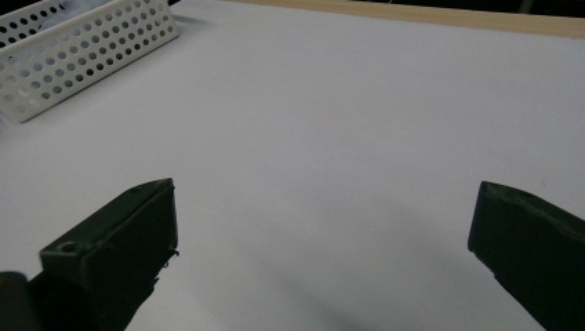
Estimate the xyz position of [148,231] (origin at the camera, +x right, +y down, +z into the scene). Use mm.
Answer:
(-32, 15, 66)

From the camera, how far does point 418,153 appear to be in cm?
21.2

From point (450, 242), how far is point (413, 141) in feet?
0.27

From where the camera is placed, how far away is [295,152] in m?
0.23

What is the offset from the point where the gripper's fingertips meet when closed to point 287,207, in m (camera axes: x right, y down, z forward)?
(-0.012, 0.022, 0.088)

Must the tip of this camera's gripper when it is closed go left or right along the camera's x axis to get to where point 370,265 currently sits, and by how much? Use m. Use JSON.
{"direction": "right", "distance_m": 0.034}

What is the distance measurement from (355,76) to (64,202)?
0.28 m

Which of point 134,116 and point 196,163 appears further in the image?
point 134,116

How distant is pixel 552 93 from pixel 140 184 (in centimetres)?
33.1

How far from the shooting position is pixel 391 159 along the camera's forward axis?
0.21m

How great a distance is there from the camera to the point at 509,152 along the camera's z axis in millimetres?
199

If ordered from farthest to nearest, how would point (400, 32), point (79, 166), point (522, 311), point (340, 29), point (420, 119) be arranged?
1. point (340, 29)
2. point (400, 32)
3. point (79, 166)
4. point (420, 119)
5. point (522, 311)

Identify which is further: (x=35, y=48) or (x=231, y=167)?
(x=35, y=48)

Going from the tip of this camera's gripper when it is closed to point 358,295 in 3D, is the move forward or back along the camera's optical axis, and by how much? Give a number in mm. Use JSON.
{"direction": "forward", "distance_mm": 43}

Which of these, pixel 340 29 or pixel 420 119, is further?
pixel 340 29

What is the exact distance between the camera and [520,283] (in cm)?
6.9

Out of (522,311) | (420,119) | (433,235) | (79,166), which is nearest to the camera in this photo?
(522,311)

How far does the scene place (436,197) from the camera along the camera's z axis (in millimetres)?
185

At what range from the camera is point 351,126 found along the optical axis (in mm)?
245

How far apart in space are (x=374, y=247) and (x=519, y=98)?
0.573 ft

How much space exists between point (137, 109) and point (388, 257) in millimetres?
296

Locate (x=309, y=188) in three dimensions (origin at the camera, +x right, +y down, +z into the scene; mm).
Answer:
(12, 16, 209)

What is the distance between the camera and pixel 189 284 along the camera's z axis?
176mm

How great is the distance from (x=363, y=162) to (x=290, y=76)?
0.14 metres

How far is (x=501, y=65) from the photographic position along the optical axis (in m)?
0.27

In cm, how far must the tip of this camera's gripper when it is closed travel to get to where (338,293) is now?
7.7

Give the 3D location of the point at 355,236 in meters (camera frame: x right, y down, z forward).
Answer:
(0.037, 0.042, 0.178)
